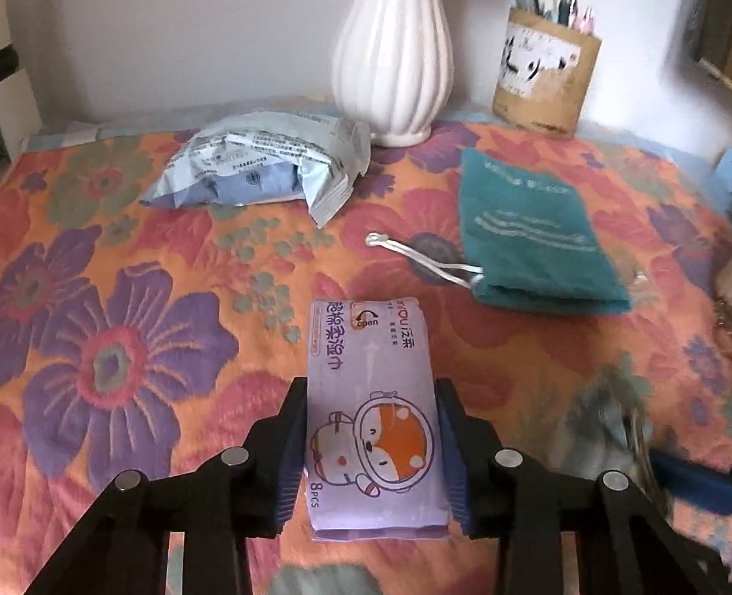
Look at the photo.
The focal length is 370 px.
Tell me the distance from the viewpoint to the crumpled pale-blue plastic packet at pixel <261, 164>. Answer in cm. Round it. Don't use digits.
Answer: Eighteen centimetres
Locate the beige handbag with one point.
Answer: Beige handbag not found
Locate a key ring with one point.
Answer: Key ring not found
